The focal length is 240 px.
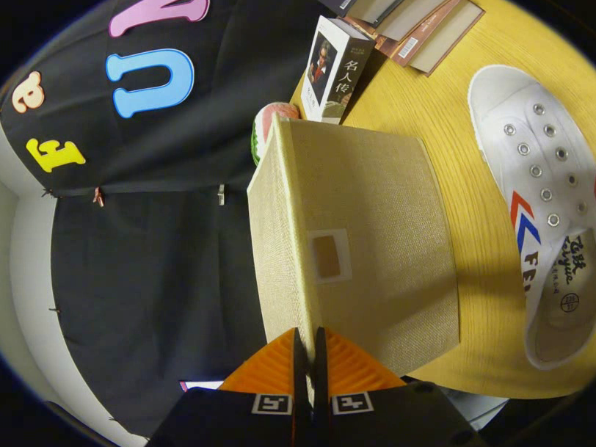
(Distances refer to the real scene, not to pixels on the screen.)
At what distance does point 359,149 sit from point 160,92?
0.774 metres

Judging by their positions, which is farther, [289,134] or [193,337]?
[193,337]

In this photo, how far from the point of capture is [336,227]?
16.7 cm

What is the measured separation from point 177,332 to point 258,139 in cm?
95.6

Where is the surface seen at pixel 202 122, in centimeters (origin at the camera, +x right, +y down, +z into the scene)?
(-35.9, -43.1, 77.8)

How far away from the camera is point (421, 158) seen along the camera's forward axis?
0.734 feet

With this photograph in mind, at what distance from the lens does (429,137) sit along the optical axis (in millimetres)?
240

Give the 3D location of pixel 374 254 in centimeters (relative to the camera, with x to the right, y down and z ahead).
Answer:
(5.7, 2.6, 17.2)

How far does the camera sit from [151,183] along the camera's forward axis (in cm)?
97.6

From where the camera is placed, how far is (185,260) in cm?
98.2

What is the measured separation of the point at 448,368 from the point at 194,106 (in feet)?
3.285

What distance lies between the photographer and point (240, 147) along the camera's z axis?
94.6 centimetres

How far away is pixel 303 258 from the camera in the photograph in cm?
14.3

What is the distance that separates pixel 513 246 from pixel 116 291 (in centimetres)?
128.1

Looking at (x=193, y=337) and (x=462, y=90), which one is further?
(x=193, y=337)

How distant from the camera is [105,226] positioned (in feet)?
2.904

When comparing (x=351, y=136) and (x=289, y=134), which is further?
(x=351, y=136)

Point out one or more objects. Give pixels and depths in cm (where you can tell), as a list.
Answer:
- white canvas shoe [547, 200]
- black cloth wall [151, 251]: 94.1 cm
- upright book [335, 69]: 28.0 cm
- small label window [329, 255]
- beige fabric storage box [379, 266]: 17.2 cm
- yellow wooden table [481, 303]: 17.7 cm
